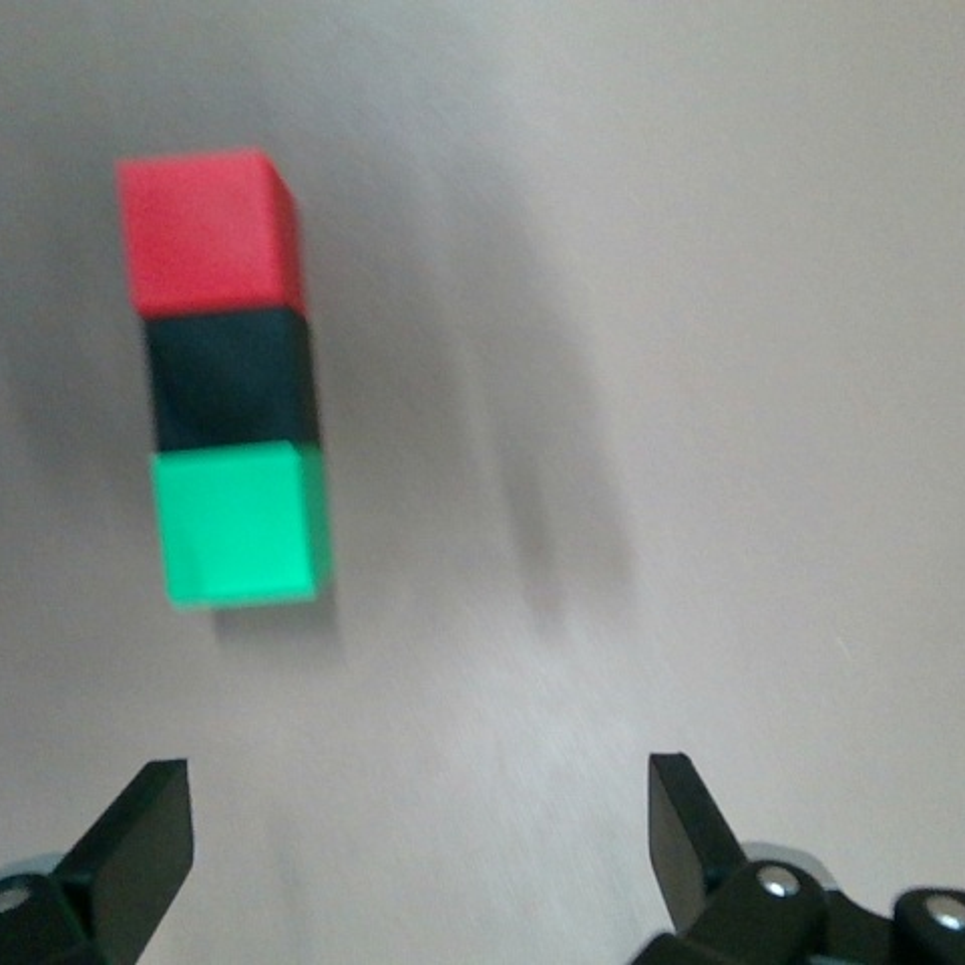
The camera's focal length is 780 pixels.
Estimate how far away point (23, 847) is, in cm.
22.4
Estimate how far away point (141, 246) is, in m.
0.181
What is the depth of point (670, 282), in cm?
22.3
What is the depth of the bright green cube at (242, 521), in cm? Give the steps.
Actual span ≈ 3.7 cm
Edge pixels: (235, 445), (250, 603)
Span in pixels = sqrt((250 - 235)^2 + (603 - 445)^2) = 159 px
Depth = focal length * actual span / span in pixels = 780 * 3.7 / 159 = 18.2 cm
